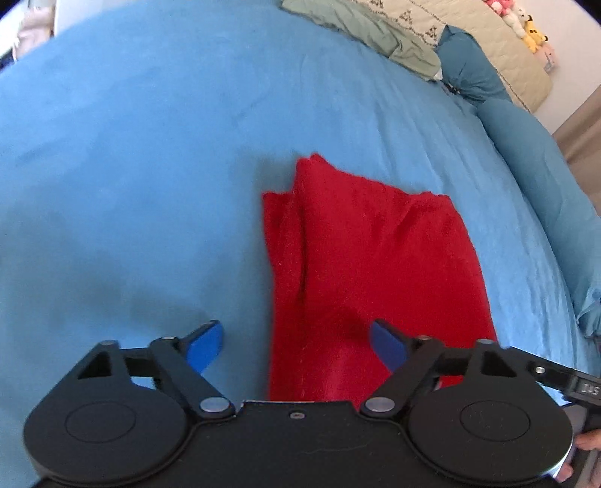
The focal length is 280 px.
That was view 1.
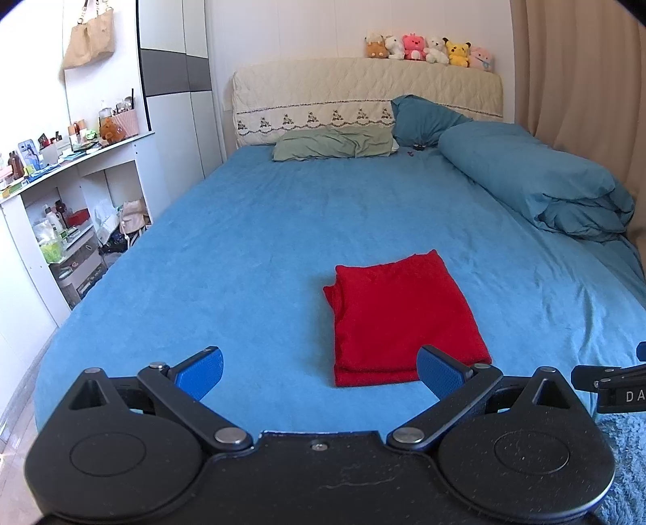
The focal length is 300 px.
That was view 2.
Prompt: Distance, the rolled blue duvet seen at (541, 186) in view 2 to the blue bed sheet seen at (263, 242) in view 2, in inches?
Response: The rolled blue duvet seen at (541, 186) in view 2 and the blue bed sheet seen at (263, 242) in view 2 sit about 30.7 in from each other.

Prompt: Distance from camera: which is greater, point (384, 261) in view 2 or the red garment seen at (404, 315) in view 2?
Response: Between the red garment seen at (404, 315) in view 2 and point (384, 261) in view 2, the one that lies farther from the camera is point (384, 261) in view 2.

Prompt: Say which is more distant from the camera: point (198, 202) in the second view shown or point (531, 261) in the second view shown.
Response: Of point (198, 202) in the second view shown and point (531, 261) in the second view shown, the more remote from the camera is point (198, 202) in the second view shown.

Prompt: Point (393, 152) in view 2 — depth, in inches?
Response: From where the picture was taken, point (393, 152) in view 2 is about 55.9 in away.

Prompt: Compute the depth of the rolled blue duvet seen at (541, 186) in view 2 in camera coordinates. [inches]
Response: Looking through the camera, the rolled blue duvet seen at (541, 186) in view 2 is about 25.2 in away.

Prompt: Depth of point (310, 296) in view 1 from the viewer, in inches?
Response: Point (310, 296) in view 1 is at a depth of 6.5 in.

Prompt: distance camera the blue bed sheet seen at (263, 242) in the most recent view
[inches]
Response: By my estimate, the blue bed sheet seen at (263, 242) in the most recent view is 27.9 in from the camera.

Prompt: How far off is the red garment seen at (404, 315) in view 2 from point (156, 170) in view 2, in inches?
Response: In the real scene, point (156, 170) in view 2 and the red garment seen at (404, 315) in view 2 are separated by 46.3 in, point to point.

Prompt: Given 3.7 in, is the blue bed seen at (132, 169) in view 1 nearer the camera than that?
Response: no

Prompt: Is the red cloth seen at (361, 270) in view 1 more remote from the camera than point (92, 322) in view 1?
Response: yes

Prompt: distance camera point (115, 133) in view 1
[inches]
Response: From where the picture was taken, point (115, 133) in view 1 is about 6.9 in away.

